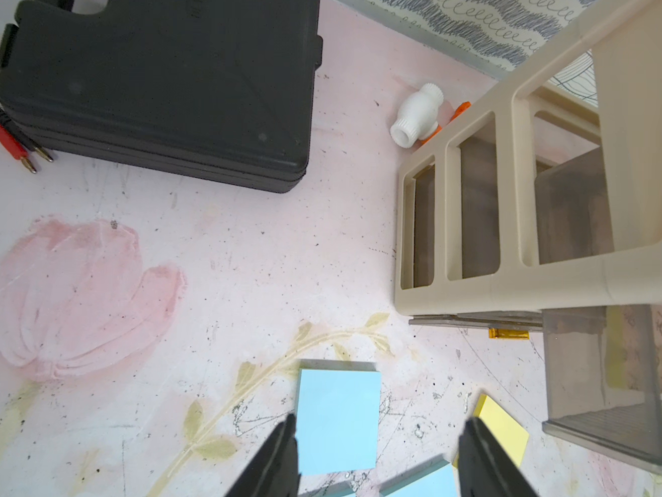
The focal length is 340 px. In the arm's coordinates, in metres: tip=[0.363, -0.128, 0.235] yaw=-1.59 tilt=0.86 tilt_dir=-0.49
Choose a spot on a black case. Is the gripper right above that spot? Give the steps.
Black case: at (170, 82)
Where the gripper would land: (259, 380)
Error right in the image ≈ -0.086 m
Error up in the image ≈ 0.187 m
Image right, in the arm's axes = (cos(yaw), sin(yaw)) = (cos(-1.59), sin(-1.59)) = (-0.019, -1.000)
Image up, in the arm's axes = (-sin(yaw), cos(yaw)) = (1.000, -0.019)
Move = error right × image right + error up × image up = -0.086 × (-0.019, -1.000) + 0.187 × (1.000, -0.019) = (0.189, 0.082) m
New position = tip + move = (0.363, -0.128) + (0.189, 0.082) = (0.552, -0.046) m
Distance to move = √(0.189² + 0.082²) = 0.206 m
Lined up (within 0.02 m)? 0.206 ≥ 0.02, so no
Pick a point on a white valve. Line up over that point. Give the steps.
White valve: at (414, 124)
Where the gripper would land: (259, 380)
Error right in the image ≈ 0.135 m
Error up in the image ≈ 0.244 m
Image right, in the arm's axes = (cos(yaw), sin(yaw)) = (cos(-1.59), sin(-1.59)) = (-0.019, -1.000)
Image up, in the arm's axes = (-sin(yaw), cos(yaw)) = (1.000, -0.019)
Move = error right × image right + error up × image up = 0.135 × (-0.019, -1.000) + 0.244 × (1.000, -0.019) = (0.241, -0.140) m
New position = tip + move = (0.363, -0.128) + (0.241, -0.140) = (0.604, -0.268) m
Distance to move = √(0.241² + (-0.140)²) = 0.279 m
Lined up to begin with (within 0.02 m)? 0.279 ≥ 0.02, so no
